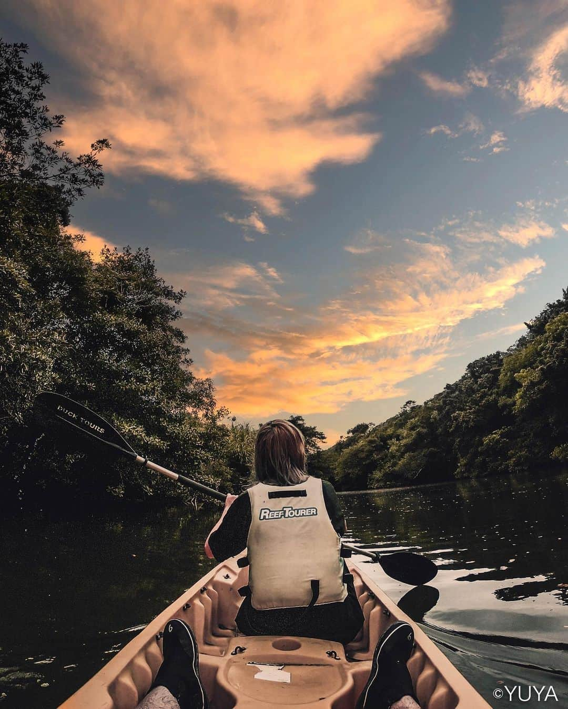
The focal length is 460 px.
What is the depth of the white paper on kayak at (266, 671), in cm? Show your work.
Opposite edges: (247, 663), (290, 682)
Real size ≈ 23.3 cm
Size in the image = √((290 − 247)² + (682 − 663)²) = 47 px
Distance from the camera = focal length × real size / size in the image = 460 × 23.3 / 47 = 228.0 cm
